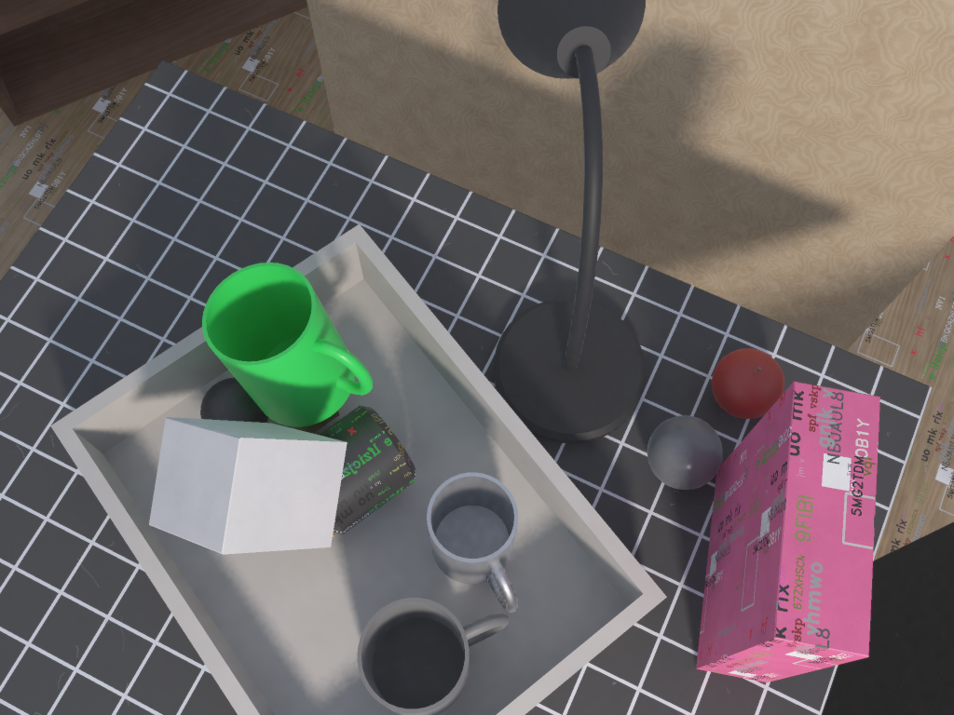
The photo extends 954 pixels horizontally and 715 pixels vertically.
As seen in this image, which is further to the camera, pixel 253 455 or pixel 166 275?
pixel 166 275

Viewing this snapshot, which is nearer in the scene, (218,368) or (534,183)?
(218,368)

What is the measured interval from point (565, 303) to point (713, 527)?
0.23 metres

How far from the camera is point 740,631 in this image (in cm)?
69.2

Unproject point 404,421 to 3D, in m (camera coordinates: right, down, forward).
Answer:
(-0.063, 0.056, 0.886)

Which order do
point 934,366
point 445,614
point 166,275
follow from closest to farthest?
point 445,614
point 166,275
point 934,366

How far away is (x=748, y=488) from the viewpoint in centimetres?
74.3

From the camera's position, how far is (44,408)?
89.1cm

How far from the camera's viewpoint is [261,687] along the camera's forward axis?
0.80 metres

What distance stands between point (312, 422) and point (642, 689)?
0.34 metres

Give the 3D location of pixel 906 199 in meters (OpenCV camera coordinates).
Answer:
(0.469, -0.172, 1.107)

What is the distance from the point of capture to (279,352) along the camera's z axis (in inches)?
33.64

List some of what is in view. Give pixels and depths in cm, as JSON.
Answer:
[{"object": "box", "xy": [247, 485], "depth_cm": 68.1}]

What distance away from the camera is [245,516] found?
68.3 centimetres

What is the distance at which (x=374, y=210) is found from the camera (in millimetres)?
966

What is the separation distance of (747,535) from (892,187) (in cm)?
55.6

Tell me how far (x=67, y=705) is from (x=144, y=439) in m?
0.22

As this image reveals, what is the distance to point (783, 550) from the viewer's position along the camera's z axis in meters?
0.63
